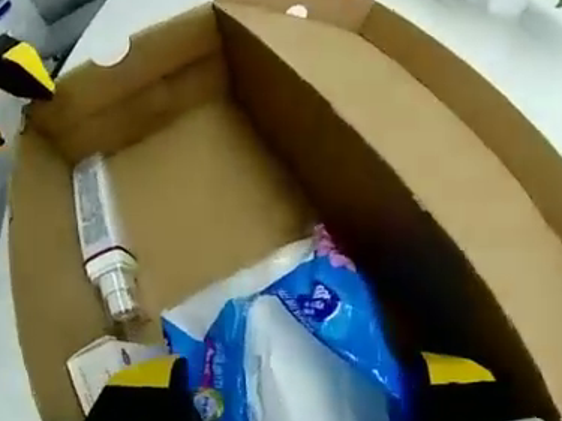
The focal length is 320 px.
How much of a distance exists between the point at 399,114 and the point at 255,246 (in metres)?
0.11

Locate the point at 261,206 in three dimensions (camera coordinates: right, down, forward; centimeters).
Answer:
(-1.2, -0.3, 19.7)

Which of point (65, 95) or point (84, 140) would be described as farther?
point (84, 140)

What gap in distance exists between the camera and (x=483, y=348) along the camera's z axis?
86mm

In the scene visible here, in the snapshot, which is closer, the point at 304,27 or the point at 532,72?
the point at 304,27

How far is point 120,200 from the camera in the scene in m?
0.21

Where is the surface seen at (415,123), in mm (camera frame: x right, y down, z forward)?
(67, -44, 144)

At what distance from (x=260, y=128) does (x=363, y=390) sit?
181mm

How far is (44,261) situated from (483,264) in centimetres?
18.7

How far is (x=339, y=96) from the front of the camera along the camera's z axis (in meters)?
0.12

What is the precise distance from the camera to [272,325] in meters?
0.11

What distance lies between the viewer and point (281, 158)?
0.21 meters

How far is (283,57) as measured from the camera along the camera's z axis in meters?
0.14

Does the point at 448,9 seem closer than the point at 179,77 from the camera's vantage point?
No

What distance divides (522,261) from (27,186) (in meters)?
0.24

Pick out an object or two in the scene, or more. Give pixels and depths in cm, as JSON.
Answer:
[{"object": "white carton", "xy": [110, 361], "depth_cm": 10.0}, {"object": "tube", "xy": [99, 234], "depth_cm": 16.6}, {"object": "soft blue-and-white plastic pack", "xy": [297, 384], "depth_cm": 10.2}]

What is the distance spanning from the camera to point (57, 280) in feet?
0.42

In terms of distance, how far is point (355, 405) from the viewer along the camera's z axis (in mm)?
94
